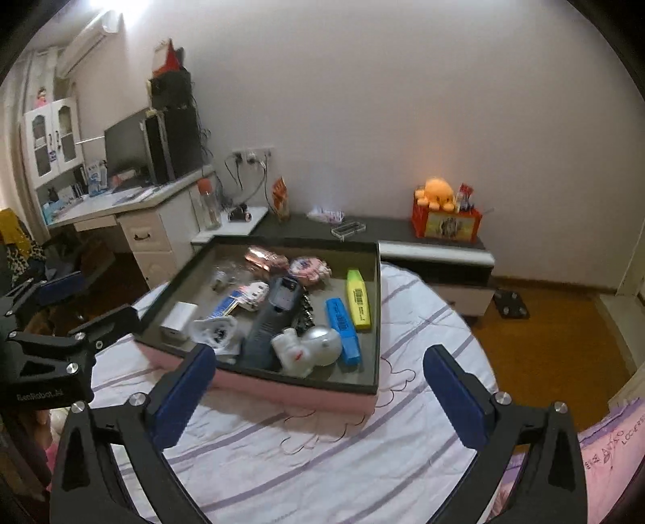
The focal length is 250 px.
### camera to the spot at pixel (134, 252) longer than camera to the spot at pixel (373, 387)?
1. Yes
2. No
1

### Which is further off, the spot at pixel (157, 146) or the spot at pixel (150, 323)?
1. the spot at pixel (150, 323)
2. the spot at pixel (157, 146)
2

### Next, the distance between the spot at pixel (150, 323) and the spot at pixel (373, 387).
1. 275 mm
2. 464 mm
1

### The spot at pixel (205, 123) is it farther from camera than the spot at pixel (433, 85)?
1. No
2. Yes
2

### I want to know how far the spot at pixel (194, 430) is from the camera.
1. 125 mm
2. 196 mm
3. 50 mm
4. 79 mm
2

